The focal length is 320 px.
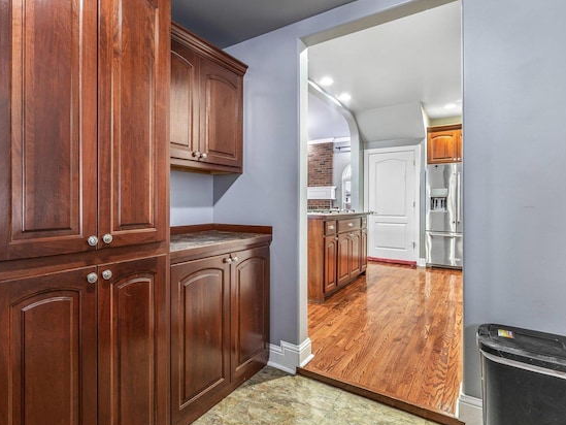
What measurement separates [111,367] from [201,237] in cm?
107

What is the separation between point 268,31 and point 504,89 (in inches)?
62.8

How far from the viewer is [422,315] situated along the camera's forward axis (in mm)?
3395

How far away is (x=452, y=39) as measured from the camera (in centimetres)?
303

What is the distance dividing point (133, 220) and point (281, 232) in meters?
1.20

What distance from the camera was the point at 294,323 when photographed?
231 cm

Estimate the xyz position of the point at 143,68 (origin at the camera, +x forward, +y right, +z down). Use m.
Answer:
(1.37, -0.61, -0.63)

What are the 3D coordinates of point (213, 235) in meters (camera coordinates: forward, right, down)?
(2.34, -0.51, 0.17)

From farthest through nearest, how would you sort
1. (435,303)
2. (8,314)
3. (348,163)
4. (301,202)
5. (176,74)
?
(348,163) → (435,303) → (301,202) → (176,74) → (8,314)

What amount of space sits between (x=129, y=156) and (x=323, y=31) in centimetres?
161

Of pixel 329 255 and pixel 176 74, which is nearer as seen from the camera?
pixel 176 74

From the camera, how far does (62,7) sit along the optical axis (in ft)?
3.56

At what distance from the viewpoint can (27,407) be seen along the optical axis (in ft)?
3.31

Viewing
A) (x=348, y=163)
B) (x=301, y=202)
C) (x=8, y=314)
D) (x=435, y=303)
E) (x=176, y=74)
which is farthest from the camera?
(x=348, y=163)

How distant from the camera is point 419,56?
11.1 feet

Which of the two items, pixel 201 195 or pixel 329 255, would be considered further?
pixel 329 255

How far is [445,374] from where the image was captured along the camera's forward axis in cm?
224

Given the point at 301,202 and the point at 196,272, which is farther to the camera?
the point at 301,202

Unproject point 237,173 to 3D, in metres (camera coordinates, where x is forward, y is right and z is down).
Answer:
(2.54, -0.37, -0.31)

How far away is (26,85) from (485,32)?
6.72 feet

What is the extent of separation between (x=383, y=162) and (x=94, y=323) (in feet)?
18.8

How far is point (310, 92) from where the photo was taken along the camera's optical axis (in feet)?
14.3

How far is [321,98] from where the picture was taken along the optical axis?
4659 millimetres
